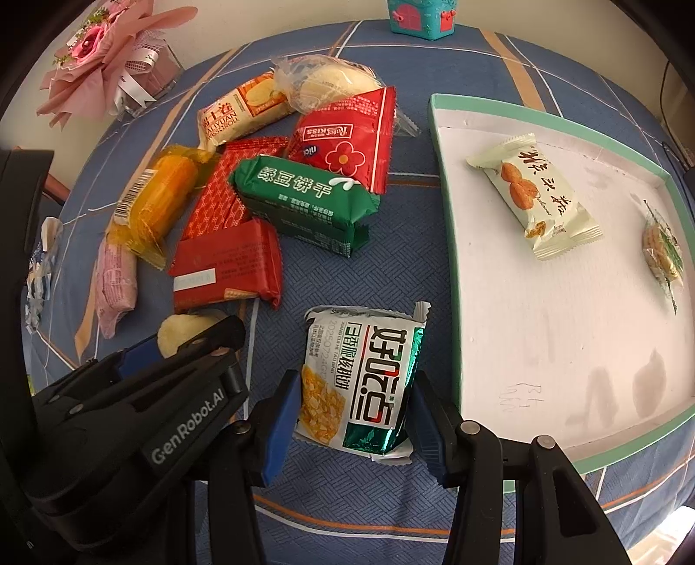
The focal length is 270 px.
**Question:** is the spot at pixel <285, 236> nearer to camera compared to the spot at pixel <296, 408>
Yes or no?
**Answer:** no

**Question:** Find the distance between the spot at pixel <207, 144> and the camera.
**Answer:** around 171 mm

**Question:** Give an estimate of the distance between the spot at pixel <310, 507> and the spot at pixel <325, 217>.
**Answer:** around 151 mm

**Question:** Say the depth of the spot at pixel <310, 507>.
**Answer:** around 115 mm

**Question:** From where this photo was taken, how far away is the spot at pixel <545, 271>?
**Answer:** around 125 mm

